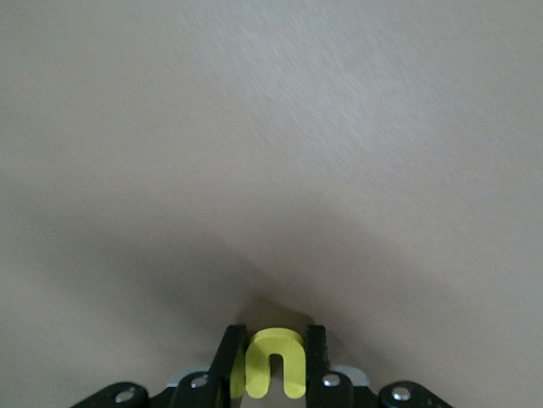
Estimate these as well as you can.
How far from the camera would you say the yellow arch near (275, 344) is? Depth: 146 millimetres.
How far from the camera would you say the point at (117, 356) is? Depth: 166 millimetres.
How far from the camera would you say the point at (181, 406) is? Depth: 105 millimetres.
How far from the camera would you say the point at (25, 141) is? Depth: 160 millimetres.
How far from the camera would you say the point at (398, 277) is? Depth: 157 millimetres.
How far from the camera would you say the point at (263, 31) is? Depth: 151 millimetres.
